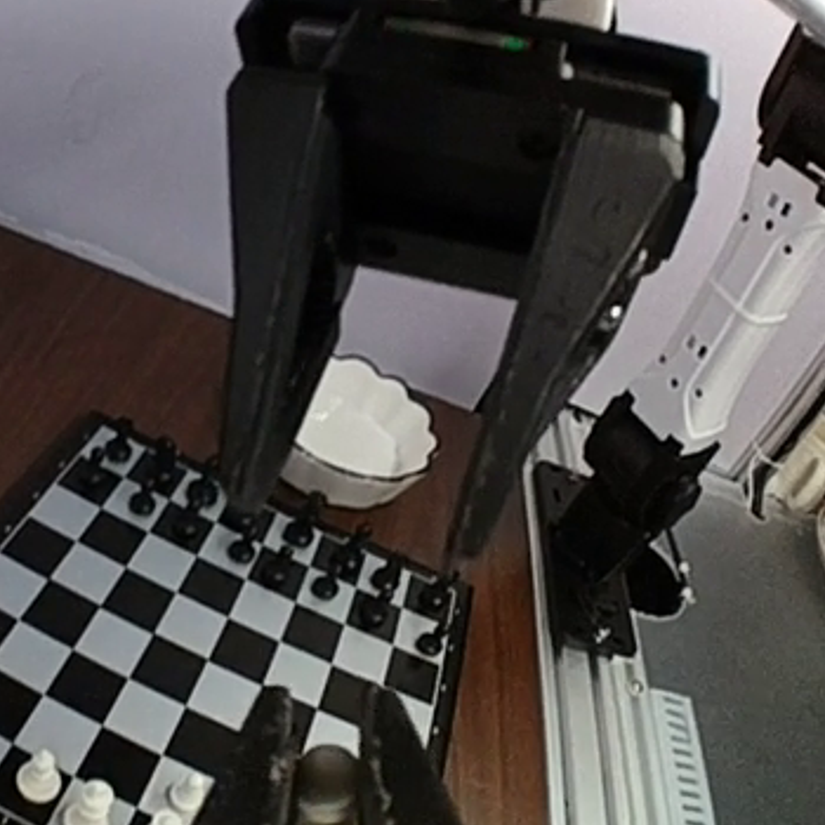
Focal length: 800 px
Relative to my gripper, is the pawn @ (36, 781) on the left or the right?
left
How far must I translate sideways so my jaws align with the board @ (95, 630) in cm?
left by 12.1 cm
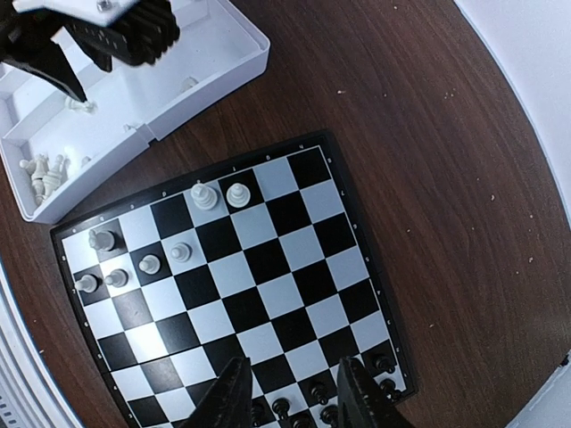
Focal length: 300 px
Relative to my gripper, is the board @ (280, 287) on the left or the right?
left
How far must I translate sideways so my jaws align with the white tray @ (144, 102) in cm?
left by 14.6 cm
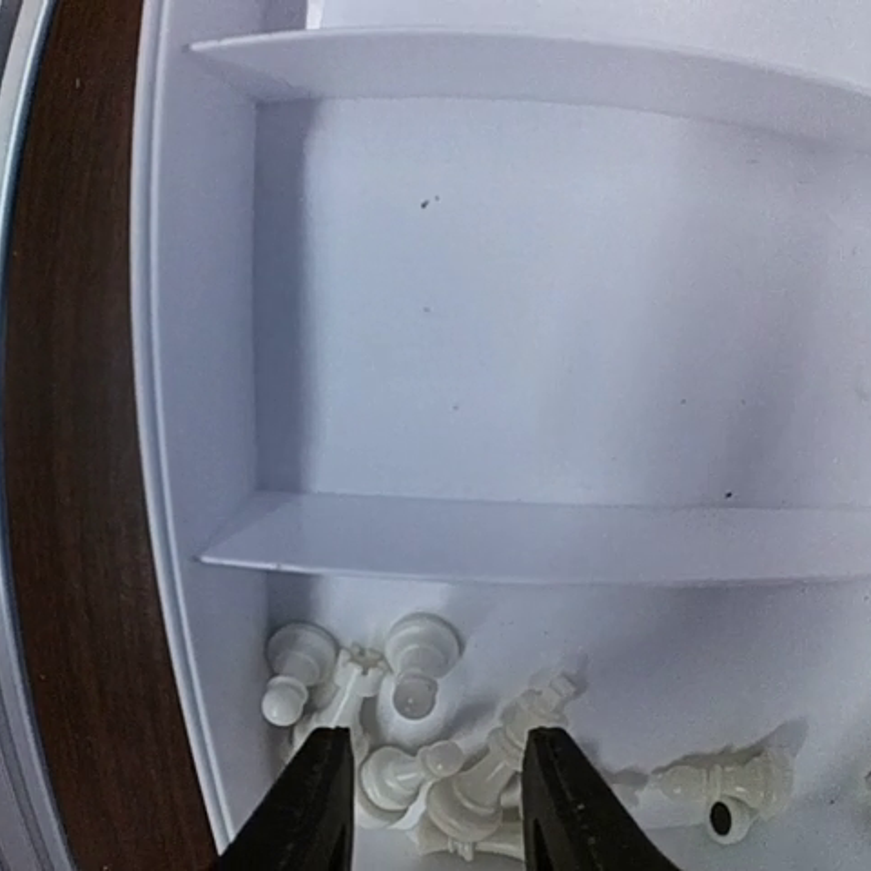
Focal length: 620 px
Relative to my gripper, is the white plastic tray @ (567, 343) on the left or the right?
right
